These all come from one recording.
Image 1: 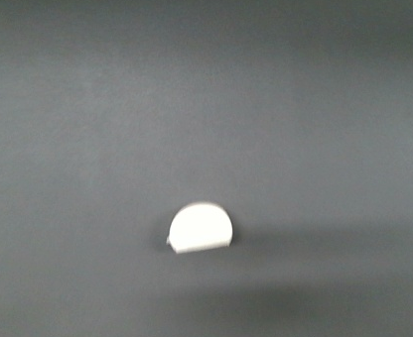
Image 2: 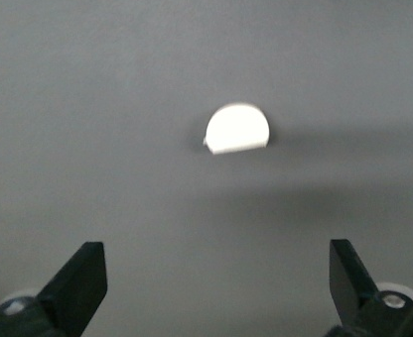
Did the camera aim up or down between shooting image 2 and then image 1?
up
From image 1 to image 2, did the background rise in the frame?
yes
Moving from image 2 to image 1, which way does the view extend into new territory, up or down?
up
